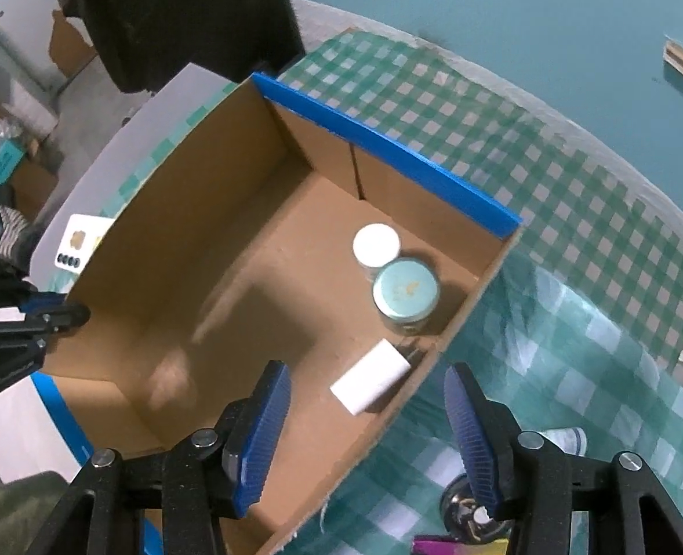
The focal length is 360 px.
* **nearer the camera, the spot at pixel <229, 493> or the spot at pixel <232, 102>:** the spot at pixel <229, 493>
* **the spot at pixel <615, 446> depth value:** 21.4 centimetres
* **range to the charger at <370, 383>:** 22.1 centimetres
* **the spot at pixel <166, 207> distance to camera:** 25.3 centimetres
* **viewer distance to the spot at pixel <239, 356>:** 29.0 centimetres
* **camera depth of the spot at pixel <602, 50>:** 40.9 centimetres
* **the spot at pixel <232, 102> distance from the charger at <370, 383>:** 22.6 centimetres
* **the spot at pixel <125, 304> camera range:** 26.8 centimetres
